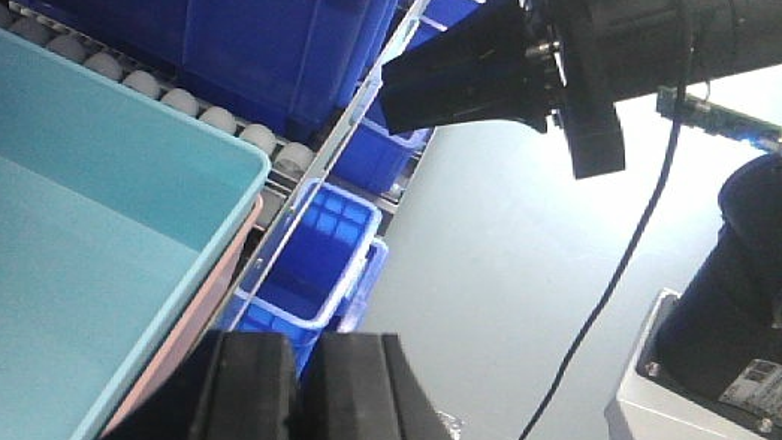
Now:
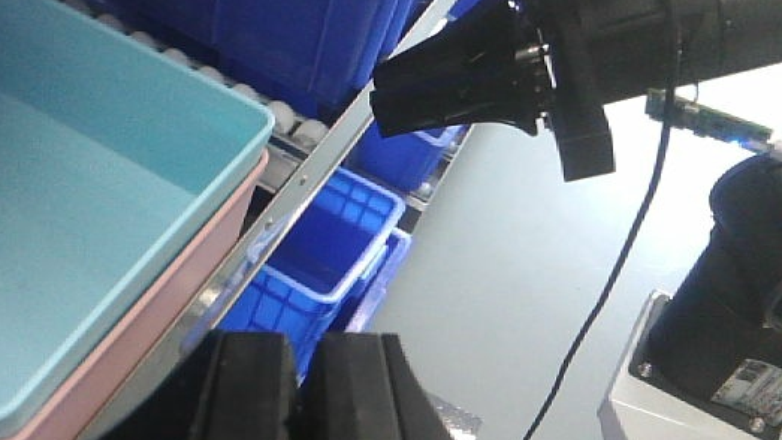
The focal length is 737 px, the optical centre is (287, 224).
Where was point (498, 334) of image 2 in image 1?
[480, 328]
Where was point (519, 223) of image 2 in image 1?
[495, 215]
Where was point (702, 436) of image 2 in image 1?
out of view
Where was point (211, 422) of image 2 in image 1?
on the gripper
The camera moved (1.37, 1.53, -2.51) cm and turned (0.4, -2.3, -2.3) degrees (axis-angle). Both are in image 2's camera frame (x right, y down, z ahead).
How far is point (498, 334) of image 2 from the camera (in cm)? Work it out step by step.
Same point in image 1: (480, 328)
Lens distortion: small
With the camera's turn undone = (480, 328) rotated by (-0.4, 2.3, 2.3) degrees = (508, 343)
Shift in x = 508 - 498 = 10 px
Pixels from centre = 508 - 287 = 221 px
Depth = (focal length * move right - pixels from centre * move ahead) / shift = (737 * 1.37 - 221 * (-2.51)) / 10 = (1009.69 - (-554.71)) / 10 = 1564.4 / 10 = 156.4 cm
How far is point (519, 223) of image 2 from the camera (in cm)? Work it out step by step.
Same point in image 1: (495, 215)
Lens distortion: small
With the camera's turn undone = (495, 215) rotated by (-0.4, 2.3, 2.3) degrees = (527, 229)
Shift in x = 527 - 519 = 8 px, too small to triangulate
Estimated depth ~ 176.7 cm
